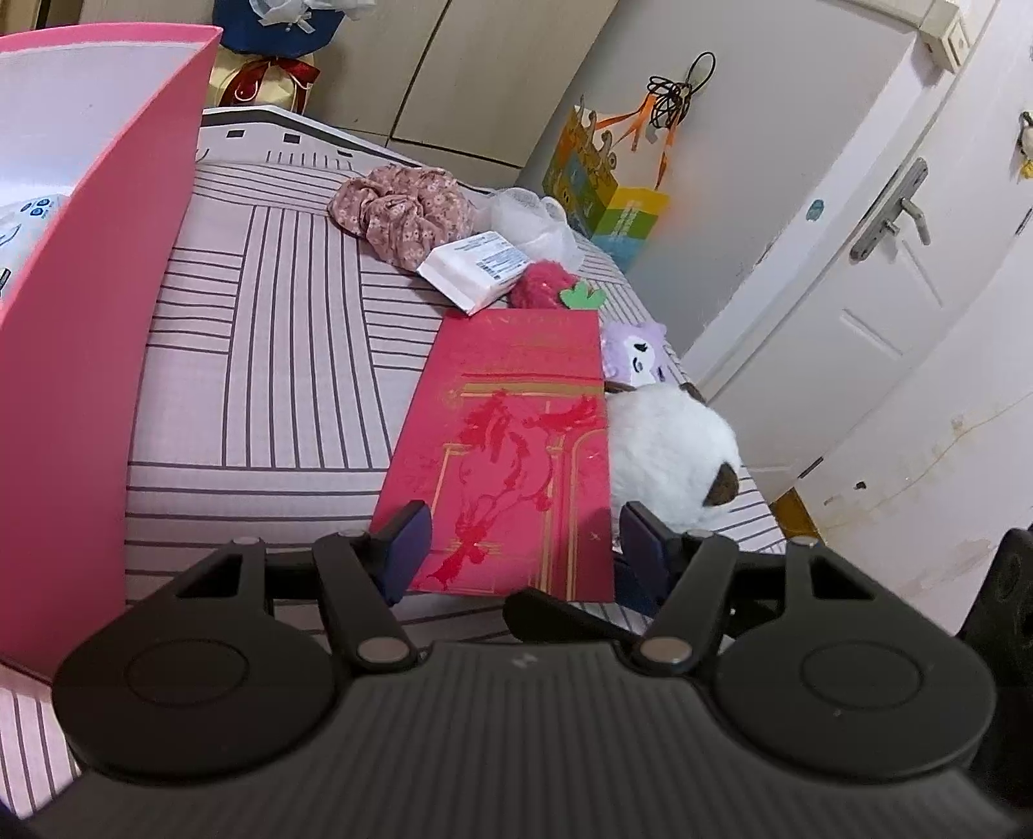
hey, in this photo is the striped bed cover at (288, 344) on the left or right side of the purple plush toy at (633, 348)?
Left.

The striped bed cover at (288, 344) is the target. Which way does the red envelope at (503, 432) have to move in the image to reach it, right or left?
Left.

In the robot's view, is the red envelope at (503, 432) wider than 7cm? Write 1 for yes and 0 for no.
1

